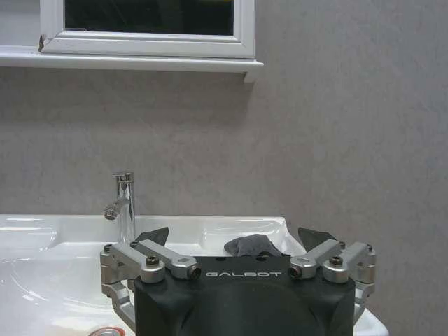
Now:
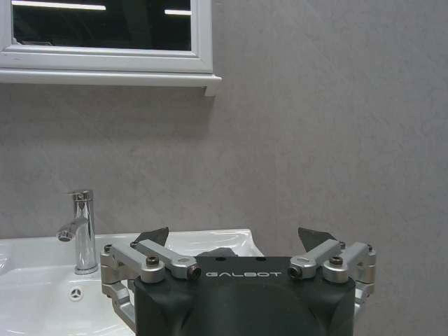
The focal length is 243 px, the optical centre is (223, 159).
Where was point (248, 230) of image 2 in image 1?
[283, 218]
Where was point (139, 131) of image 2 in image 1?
[178, 117]
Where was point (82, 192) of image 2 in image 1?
[125, 173]
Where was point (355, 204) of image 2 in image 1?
[395, 197]
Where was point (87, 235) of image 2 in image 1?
[129, 215]
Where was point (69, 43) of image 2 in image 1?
[114, 28]
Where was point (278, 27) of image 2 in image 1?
[322, 10]
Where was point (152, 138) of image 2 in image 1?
[190, 123]
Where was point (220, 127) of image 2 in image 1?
[257, 114]
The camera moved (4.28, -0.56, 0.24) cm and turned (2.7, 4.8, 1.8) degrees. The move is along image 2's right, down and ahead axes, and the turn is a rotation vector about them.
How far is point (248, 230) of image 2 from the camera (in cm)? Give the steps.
Match in image 1: (283, 218)
Lens distortion: small
Corrected for the turn = (283, 218) rotated by (-2.7, -4.8, -1.8) degrees = (264, 228)
Parallax in x = 264 - 248 = 16 px
Pixels from centre = 264 - 223 = 41 px
Depth = (focal length * move right - pixels from centre * move ahead) / parallax = (243 * 4.28 - 41 * 0.24) / 16 = (1040.04 - 9.84) / 16 = 1030.2 / 16 = 64.4 cm
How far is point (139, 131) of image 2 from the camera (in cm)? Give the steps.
Match in image 1: (178, 117)
Lens distortion: small
Corrected for the turn = (178, 117) rotated by (-2.7, -4.8, -1.8) degrees = (156, 130)
Parallax in x = 156 - 139 = 17 px
Pixels from centre = 156 - 223 = -67 px
Depth = (focal length * move right - pixels from centre * move ahead) / parallax = (243 * 4.28 - (-67) * 0.24) / 17 = (1040.04 - (-16.08)) / 17 = 1056.12 / 17 = 62.1 cm
